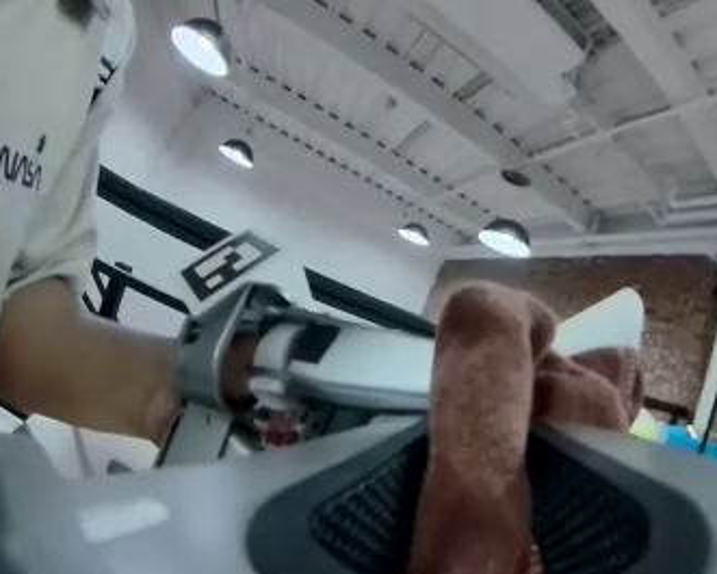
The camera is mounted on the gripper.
> The point at column 689, row 248 closer than 1 m to the lens? Write 1 for yes and 0 for no.
0
> What's the depth of the point at column 245, row 113 in this frame (m)?
5.44 m.
> Which lies at a shorter distance from the camera: the point at column 711, row 336 or the point at column 390, row 254?
The point at column 711, row 336.
